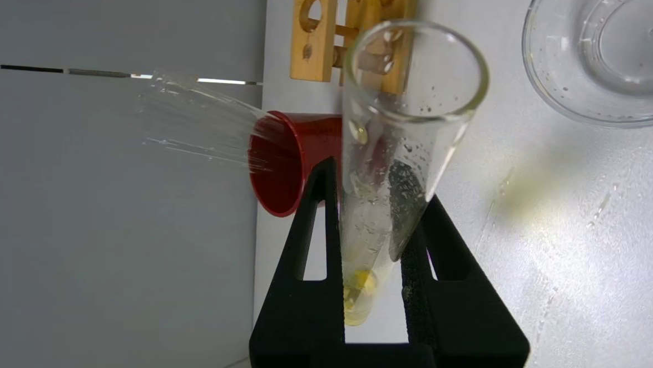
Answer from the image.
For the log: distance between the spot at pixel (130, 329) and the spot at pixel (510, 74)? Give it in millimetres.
478 mm

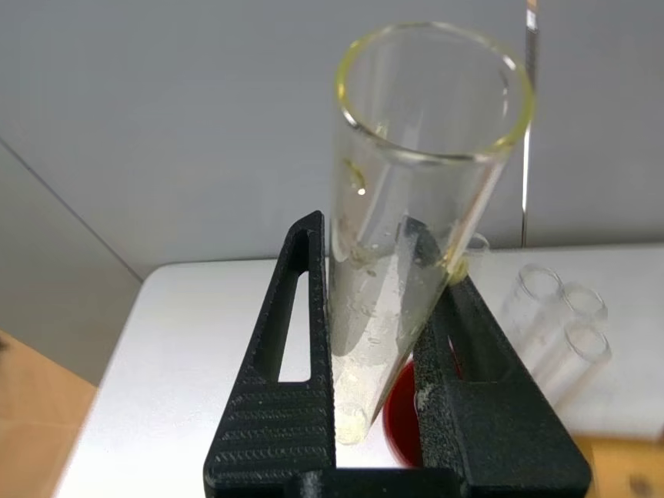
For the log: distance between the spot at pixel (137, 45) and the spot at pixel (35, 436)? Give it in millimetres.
1511 mm

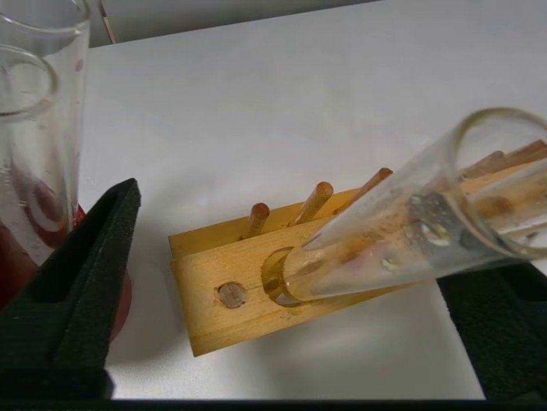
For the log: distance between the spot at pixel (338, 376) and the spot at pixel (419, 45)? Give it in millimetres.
254 mm

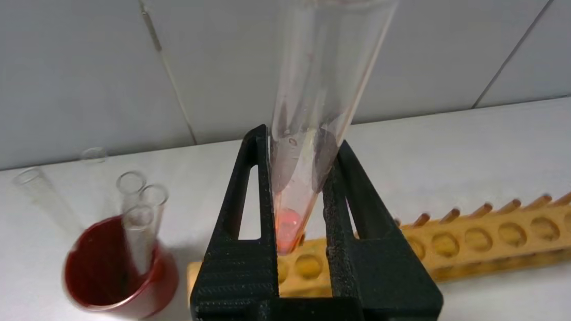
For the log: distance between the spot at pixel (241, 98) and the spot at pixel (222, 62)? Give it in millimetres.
60 mm

